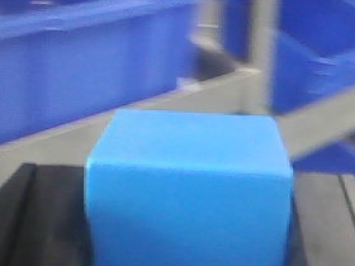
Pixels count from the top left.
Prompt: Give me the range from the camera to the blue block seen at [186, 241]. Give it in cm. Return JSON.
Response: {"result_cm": 10.3}

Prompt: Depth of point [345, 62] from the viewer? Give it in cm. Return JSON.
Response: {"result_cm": 119.4}

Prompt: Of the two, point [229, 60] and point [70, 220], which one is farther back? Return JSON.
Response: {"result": "point [229, 60]"}

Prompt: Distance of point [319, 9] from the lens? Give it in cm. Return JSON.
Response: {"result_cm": 148.2}

